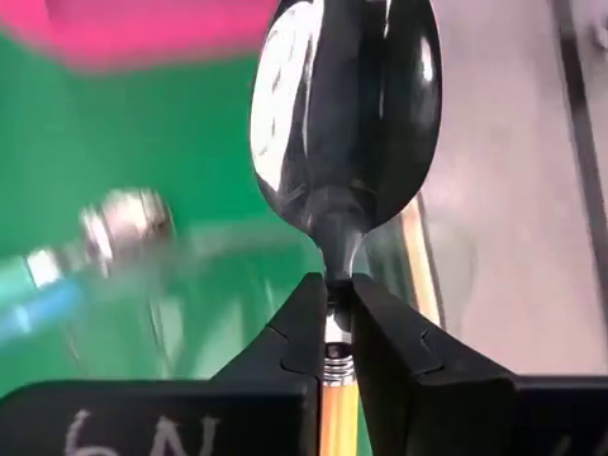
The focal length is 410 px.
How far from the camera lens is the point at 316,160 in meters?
0.10

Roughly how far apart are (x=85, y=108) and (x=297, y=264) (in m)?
0.16

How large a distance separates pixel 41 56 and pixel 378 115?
0.799 feet

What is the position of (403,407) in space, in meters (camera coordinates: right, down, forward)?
(0.016, 0.029, 0.065)

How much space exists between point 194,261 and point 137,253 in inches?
1.38

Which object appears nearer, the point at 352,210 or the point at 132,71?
the point at 352,210

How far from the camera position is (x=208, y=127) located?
26.7 cm

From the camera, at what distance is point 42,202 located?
0.804ft

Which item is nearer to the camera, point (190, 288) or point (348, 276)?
point (348, 276)

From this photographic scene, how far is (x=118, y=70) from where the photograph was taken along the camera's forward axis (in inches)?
10.05

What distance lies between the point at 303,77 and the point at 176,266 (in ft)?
0.64

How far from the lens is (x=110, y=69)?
0.835ft

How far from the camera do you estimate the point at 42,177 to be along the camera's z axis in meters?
0.24

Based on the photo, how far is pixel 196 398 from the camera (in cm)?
3.4

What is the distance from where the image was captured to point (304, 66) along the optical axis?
0.307 feet

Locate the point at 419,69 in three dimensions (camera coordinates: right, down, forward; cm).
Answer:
(2.6, -3.6, 9.3)
